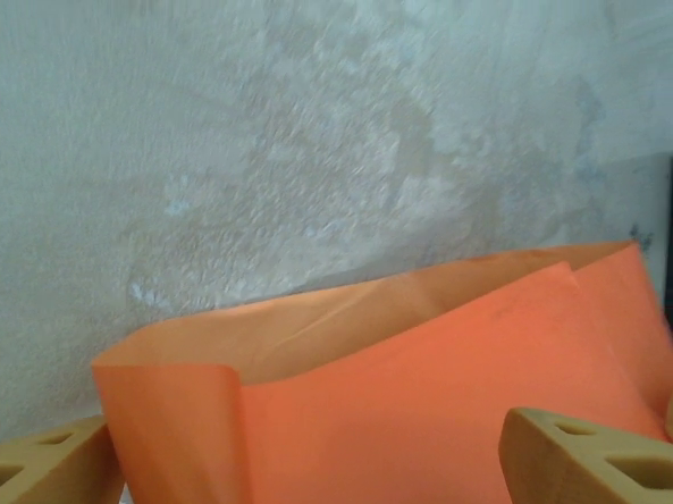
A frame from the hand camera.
From the wrist camera's point of view, how high or low is the paper at pixel x=369, y=447 relative to the gripper's aim?
[a] down 3.5 cm
[b] up 3.5 cm
[a] down 3.5 cm

Would a 6 cm advance of the TCP along its approach vector fall short of the paper at pixel x=369, y=447?
[a] Yes
[b] No
[b] No

Side of the paper at pixel x=369, y=447 with respect to the end effector: left or right?
[a] right
[b] left
[a] right

